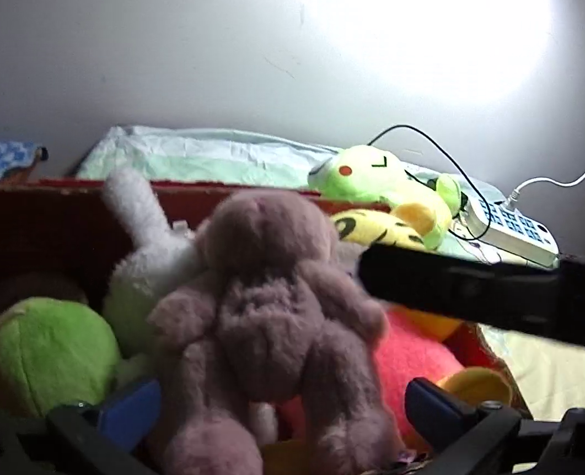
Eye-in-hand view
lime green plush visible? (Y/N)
Y

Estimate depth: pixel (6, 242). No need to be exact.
9 inches

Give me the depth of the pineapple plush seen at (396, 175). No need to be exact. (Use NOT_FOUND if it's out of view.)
NOT_FOUND

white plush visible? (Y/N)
Y

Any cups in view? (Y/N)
N

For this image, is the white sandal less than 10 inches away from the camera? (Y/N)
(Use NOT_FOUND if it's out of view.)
NOT_FOUND

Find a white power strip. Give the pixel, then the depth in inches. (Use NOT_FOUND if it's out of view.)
(511, 235), 23 inches

